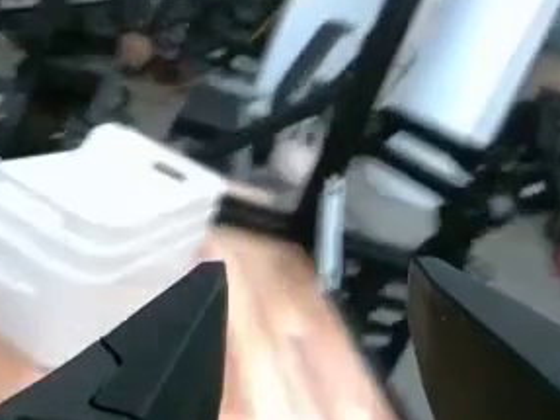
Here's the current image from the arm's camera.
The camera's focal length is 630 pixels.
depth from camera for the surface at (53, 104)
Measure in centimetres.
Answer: 72.9 cm
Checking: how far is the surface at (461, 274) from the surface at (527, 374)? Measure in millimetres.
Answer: 32 mm
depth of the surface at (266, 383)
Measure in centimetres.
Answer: 55.4 cm
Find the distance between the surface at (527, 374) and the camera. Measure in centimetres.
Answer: 6.8 cm
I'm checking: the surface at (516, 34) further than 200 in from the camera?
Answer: no
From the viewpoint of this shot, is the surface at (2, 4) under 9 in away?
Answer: no
